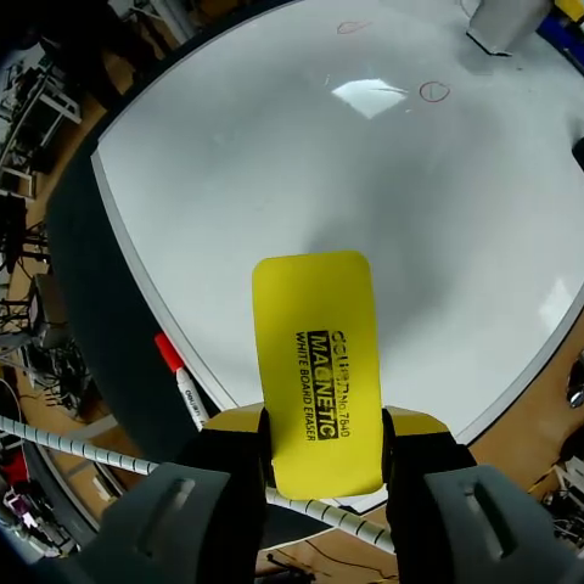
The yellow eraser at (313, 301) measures 45 millimetres across.
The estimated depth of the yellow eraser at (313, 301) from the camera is 99 millimetres.
